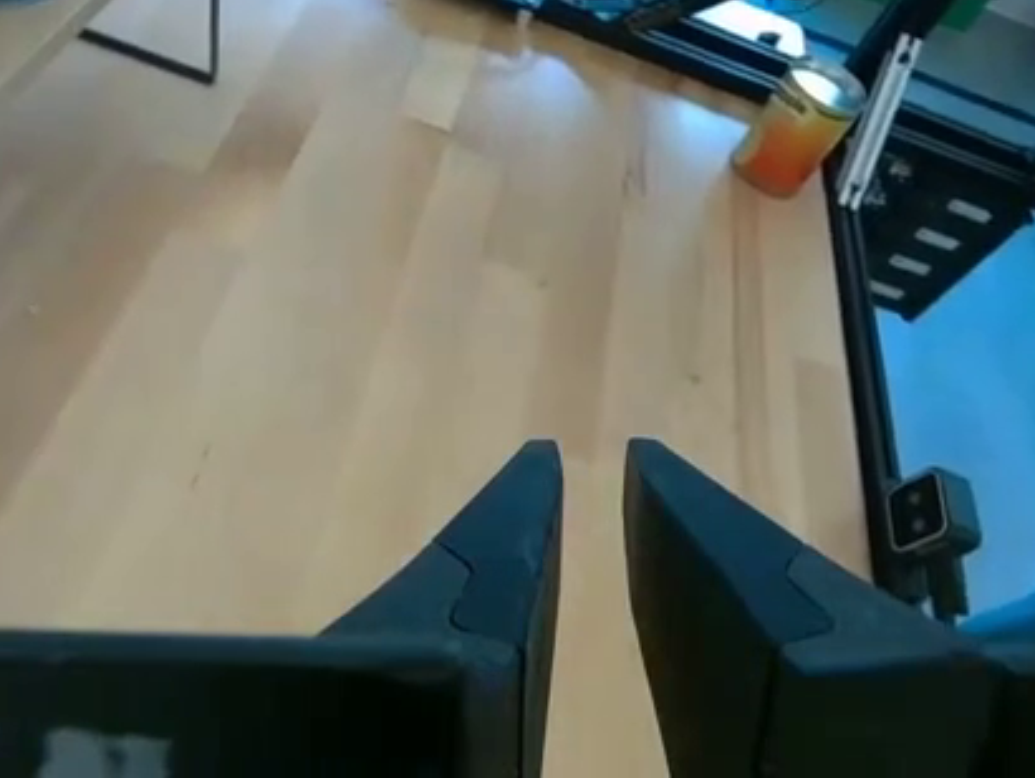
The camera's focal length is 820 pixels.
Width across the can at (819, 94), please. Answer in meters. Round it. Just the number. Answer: 0.06
